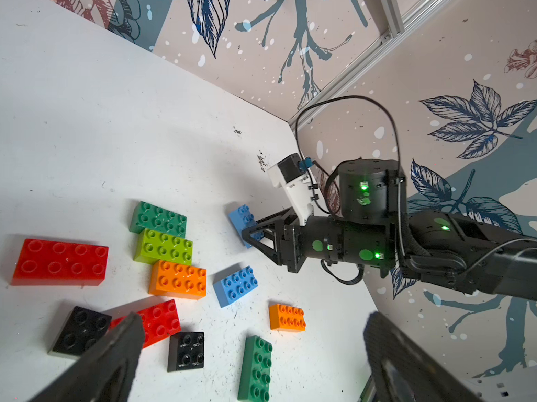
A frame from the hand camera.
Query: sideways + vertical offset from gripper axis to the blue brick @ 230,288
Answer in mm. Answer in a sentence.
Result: Move 31 mm left and 168 mm down.
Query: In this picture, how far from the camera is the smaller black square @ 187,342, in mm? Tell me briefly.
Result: Looks like 241 mm.
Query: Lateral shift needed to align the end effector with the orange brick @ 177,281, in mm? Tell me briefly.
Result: Estimate: 87 mm left.
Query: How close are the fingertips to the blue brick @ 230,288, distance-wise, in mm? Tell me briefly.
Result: roughly 239 mm
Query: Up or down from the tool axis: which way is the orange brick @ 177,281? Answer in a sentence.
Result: Go down.
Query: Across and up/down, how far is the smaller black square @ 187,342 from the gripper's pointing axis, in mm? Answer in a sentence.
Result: Go 69 mm left and 153 mm down.
